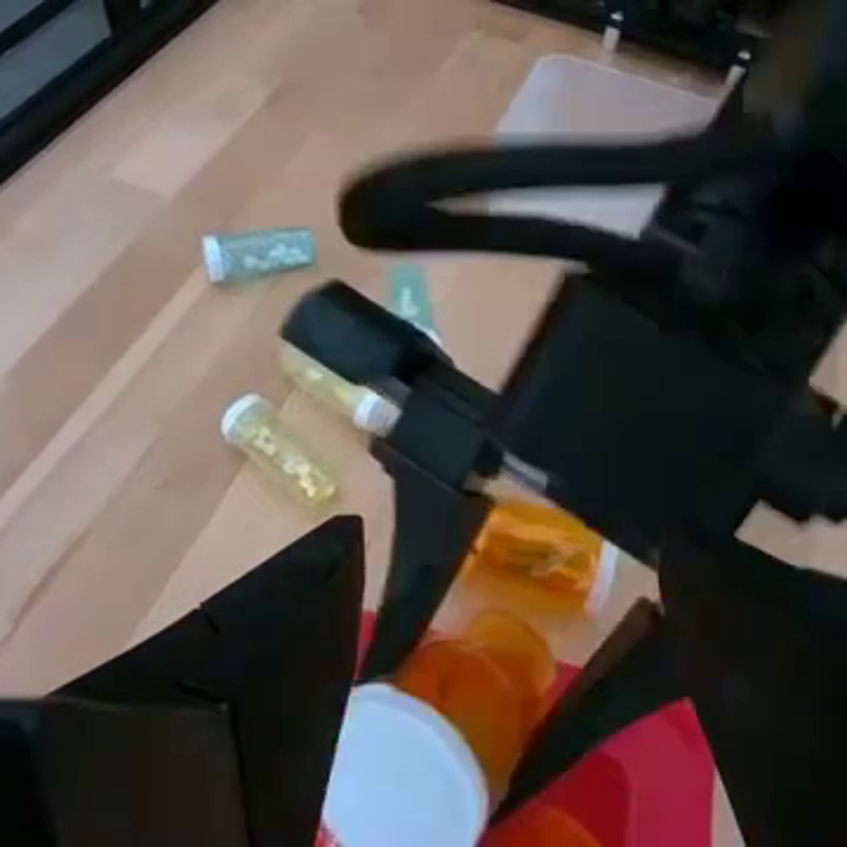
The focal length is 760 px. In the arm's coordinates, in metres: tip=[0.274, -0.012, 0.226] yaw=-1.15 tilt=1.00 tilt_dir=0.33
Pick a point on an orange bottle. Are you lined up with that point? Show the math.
Orange bottle: pixel (412, 742)
Spot straight below the gripper: (384, 839)
Error right in the image ~ -0.005 m (measured parallel to the ground, though from here the point appears right of the landing spot)
Error up in the image ~ -0.003 m
Image right, in the arm's axes = (cos(yaw), sin(yaw)) = (cos(-1.15), sin(-1.15)) = (0.408, -0.913)
Image up, in the arm's axes = (-sin(yaw), cos(yaw)) = (0.913, 0.408)
Move = error right * image right + error up * image up = -0.005 * (0.408, -0.913) + (-0.003) * (0.913, 0.408) = (-0.005, 0.003) m
Goal = tip + move = (0.274, -0.012) + (-0.005, 0.003) = (0.269, -0.009) m
Length of the move = sqrt((-0.005)**2 + 0.003**2) = 0.006 m
Lined up (within 0.02 m)? 0.006 < 0.02, so yes
